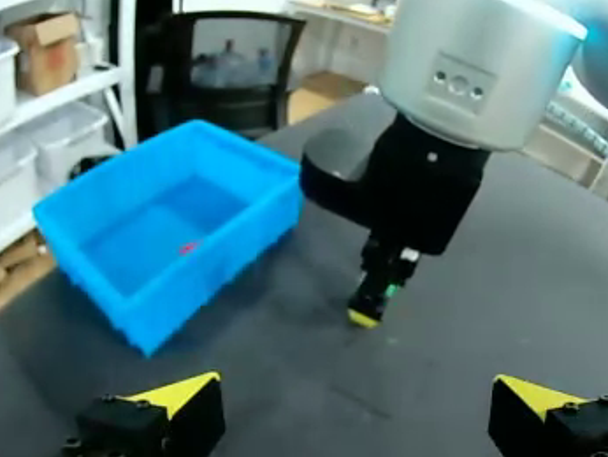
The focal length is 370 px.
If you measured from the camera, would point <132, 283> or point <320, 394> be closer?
point <320, 394>
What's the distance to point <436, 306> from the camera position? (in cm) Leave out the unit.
34.6
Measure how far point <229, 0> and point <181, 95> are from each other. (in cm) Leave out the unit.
140.2
